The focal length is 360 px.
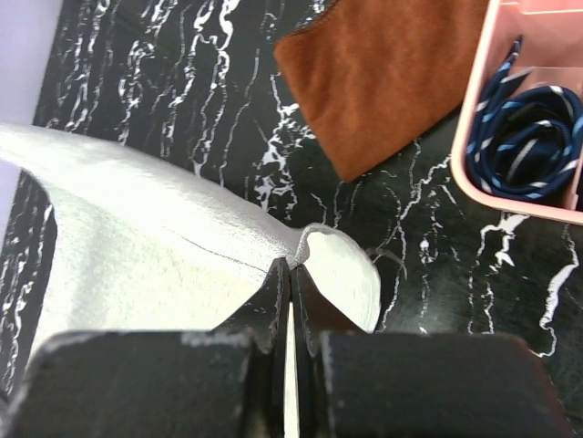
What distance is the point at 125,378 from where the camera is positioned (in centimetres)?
3.1

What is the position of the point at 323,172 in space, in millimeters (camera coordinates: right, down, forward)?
(27, -47, 337)

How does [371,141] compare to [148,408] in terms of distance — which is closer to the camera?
[148,408]

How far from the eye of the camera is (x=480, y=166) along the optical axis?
0.218 m

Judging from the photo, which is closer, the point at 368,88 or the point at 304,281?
the point at 304,281

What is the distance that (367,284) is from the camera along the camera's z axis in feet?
0.940

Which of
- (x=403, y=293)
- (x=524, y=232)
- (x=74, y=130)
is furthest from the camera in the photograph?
(x=74, y=130)

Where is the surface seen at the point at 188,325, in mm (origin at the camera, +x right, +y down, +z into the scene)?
(-118, 112, 391)

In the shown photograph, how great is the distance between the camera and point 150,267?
0.424m

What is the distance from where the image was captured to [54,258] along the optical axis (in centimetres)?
52.8

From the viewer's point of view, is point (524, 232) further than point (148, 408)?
Yes

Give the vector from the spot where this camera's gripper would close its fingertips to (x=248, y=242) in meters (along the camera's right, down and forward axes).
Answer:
(-0.020, -0.010, 0.018)

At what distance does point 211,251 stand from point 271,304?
101 mm

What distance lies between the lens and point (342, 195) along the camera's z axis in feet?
1.070

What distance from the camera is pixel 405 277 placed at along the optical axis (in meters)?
0.294

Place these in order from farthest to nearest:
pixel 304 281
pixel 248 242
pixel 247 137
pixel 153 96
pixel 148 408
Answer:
pixel 153 96, pixel 247 137, pixel 248 242, pixel 304 281, pixel 148 408

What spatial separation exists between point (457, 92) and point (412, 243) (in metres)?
0.123

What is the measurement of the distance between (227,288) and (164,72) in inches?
11.47

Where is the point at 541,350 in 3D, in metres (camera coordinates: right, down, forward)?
(0.173, 0.090, 0.247)

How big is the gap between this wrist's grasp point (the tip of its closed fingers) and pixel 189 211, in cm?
7.6

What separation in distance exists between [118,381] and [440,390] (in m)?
0.028

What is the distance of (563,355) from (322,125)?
0.826 feet

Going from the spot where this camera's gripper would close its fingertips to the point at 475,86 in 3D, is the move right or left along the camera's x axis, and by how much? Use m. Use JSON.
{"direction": "right", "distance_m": 0.105}

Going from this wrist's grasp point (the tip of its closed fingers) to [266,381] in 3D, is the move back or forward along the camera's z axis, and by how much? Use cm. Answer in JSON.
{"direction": "back", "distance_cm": 10.2}

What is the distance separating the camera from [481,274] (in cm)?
26.9

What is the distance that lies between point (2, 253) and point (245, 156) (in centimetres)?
52.0

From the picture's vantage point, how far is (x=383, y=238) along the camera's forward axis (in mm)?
306
